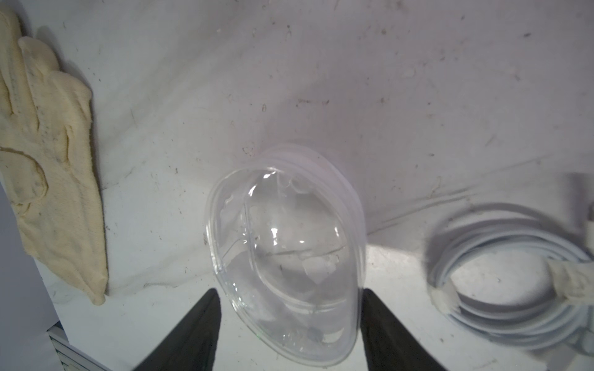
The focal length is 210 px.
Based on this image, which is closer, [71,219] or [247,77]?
[247,77]

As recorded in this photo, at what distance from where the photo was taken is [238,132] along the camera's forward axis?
0.12 meters

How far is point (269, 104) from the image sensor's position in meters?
0.11

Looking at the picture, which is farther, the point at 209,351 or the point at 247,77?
the point at 247,77

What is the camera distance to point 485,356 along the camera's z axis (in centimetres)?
11.2

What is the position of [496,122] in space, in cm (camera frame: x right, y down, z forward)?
(8.1, -2.2, 8.3)

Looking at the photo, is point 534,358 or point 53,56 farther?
point 53,56

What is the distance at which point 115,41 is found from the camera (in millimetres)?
133

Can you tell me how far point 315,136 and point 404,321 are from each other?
0.11m

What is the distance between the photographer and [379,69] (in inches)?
3.56

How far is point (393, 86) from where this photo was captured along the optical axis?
91 millimetres

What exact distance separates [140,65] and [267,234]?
0.13 meters

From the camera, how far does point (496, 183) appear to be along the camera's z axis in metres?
0.09

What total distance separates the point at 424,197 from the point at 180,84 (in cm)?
14.7

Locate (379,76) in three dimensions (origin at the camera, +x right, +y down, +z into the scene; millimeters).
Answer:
(38, -44, 91)

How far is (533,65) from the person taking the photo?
0.245 feet
